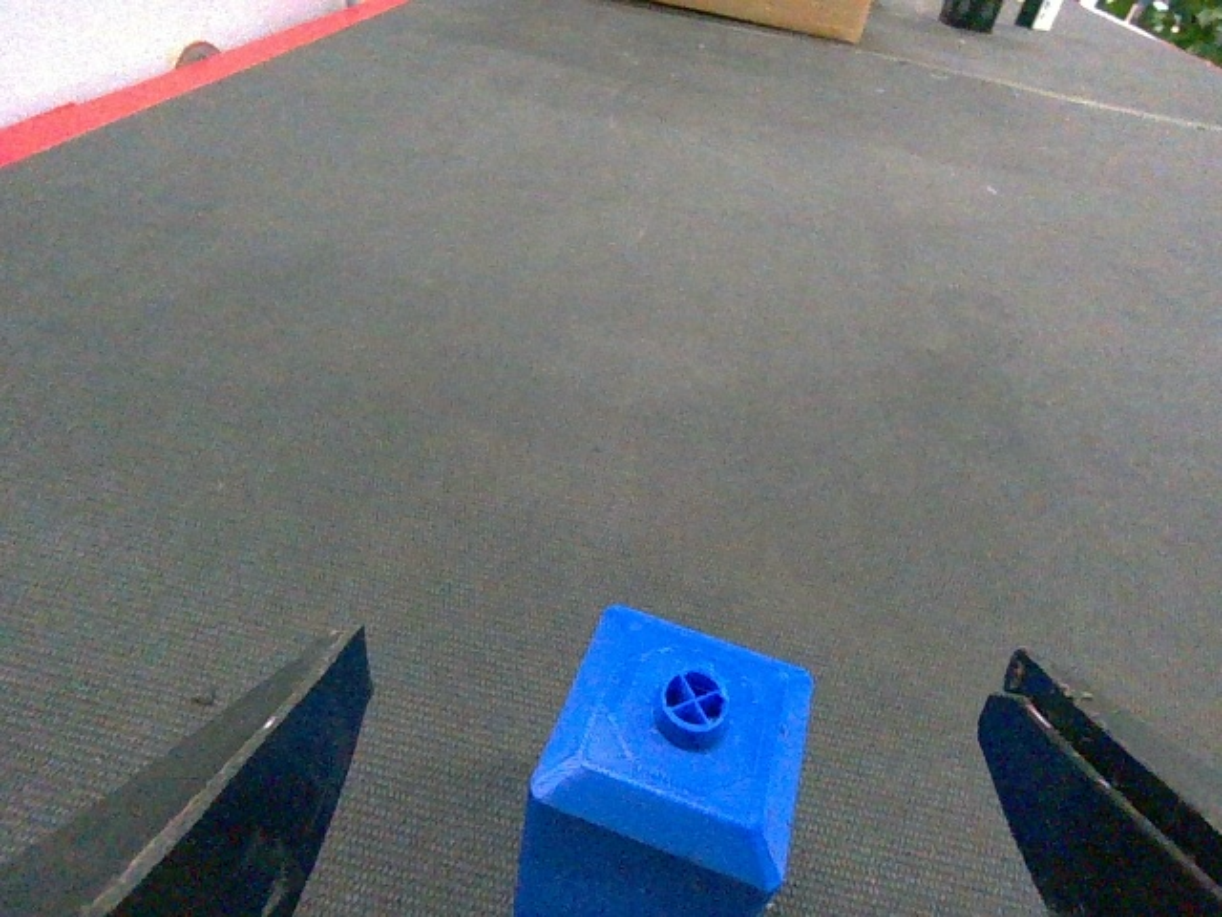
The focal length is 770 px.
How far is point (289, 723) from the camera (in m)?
0.08
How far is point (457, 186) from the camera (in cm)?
51.7
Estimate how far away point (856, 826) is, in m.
0.21
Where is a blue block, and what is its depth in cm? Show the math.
Location: (663, 784)
Endpoints: (542, 757), (795, 797)
Size in the image = sqrt((795 - 542)**2 + (797 - 757)**2) = 256 px
Actual size ~ 4.4 cm
Distance = focal length * actual size / size in the image = 770 * 4.4 / 256 = 13.2 cm
